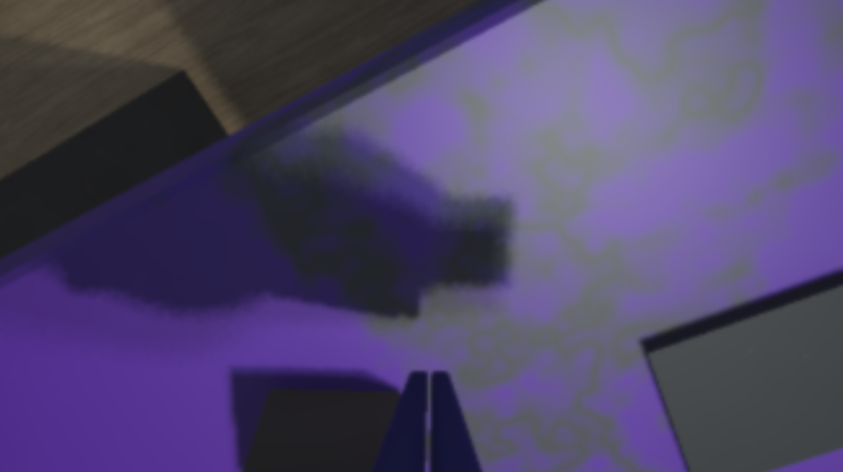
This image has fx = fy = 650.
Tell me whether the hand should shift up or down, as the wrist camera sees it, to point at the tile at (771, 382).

Down.

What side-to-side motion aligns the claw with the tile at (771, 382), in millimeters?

Right 81 millimetres.

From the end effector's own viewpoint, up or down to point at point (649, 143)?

Up.

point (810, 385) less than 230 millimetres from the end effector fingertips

Yes.

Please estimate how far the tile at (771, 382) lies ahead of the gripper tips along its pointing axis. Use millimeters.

18 millimetres.

